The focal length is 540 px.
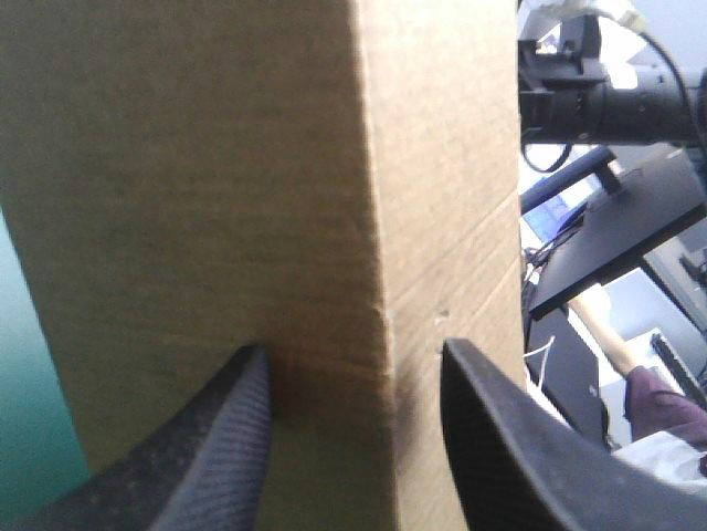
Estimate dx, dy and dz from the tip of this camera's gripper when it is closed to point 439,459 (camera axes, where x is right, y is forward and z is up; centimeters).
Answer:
(2.1, 1.6, -2.3)

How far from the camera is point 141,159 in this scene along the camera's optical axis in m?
0.116

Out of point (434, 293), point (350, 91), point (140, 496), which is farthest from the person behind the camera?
point (434, 293)

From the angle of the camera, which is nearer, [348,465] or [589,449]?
[589,449]

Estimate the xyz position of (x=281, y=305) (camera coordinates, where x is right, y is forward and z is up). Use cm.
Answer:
(-1.4, 11.2, -1.4)

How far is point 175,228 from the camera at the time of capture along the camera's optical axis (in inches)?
4.63

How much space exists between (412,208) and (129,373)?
0.083 meters

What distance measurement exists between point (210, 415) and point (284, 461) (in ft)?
0.145

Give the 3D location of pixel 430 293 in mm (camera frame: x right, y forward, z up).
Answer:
(19, 125, -13)

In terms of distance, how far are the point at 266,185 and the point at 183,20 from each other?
0.034 meters

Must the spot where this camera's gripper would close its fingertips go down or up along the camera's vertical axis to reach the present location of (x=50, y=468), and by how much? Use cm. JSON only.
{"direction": "down", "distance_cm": 11.4}

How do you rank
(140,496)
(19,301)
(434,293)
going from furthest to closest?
(19,301), (434,293), (140,496)

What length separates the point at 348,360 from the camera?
0.109m

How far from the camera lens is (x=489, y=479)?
0.281 feet

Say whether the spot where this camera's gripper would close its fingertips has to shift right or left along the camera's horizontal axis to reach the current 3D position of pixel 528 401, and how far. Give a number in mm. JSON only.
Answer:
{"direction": "right", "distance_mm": 27}

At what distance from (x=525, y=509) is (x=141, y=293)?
0.308ft

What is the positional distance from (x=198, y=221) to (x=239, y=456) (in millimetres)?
48

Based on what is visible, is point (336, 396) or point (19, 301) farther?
point (19, 301)

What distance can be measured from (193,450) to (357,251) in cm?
4.3

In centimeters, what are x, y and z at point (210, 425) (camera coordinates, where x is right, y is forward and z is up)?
(-2.1, 8.4, -2.9)

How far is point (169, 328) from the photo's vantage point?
12.7 cm

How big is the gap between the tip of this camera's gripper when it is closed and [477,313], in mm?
56

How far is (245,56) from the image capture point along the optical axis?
0.099 meters

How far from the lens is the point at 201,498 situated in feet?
0.232

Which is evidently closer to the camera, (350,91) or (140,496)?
(140,496)

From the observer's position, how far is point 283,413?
0.120 m

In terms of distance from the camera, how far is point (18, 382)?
358 mm
